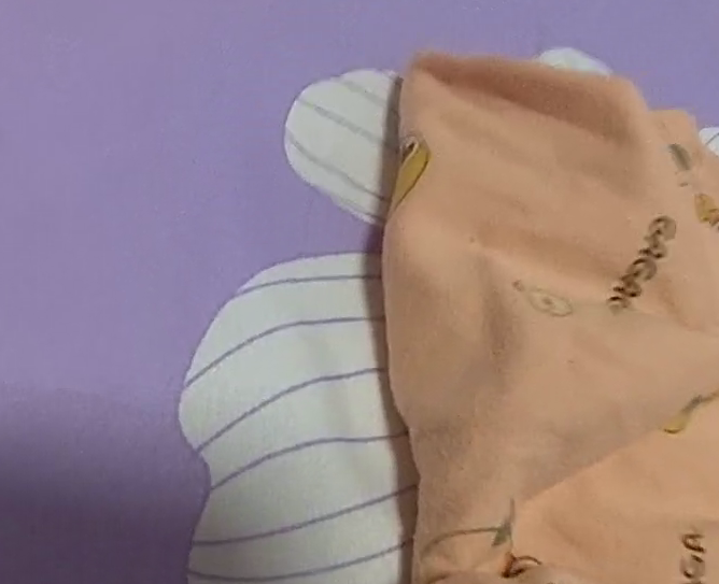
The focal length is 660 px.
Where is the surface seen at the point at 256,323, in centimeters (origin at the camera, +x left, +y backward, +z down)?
(2.1, -13.4, 0.6)

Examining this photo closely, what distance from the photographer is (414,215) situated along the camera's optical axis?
5.45 inches

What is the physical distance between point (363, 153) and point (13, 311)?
0.09 metres

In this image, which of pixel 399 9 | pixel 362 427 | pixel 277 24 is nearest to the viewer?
pixel 362 427

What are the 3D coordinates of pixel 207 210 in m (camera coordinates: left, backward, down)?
(0.034, -0.145, -0.019)

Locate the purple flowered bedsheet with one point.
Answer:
(32, 71)

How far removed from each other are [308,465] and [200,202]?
0.209 feet

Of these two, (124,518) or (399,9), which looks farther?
(399,9)

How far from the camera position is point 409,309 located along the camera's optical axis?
0.13 meters

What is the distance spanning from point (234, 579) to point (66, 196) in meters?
0.09

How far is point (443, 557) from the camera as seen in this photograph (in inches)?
4.14

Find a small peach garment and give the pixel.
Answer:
(677, 395)

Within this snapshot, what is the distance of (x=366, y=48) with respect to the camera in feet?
0.63

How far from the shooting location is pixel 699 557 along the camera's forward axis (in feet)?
0.40

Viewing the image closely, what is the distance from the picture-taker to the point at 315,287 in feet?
0.47

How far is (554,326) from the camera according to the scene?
0.392 feet

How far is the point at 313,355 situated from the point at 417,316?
23 mm

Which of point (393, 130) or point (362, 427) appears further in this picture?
point (393, 130)

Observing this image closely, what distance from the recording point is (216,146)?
0.16 m
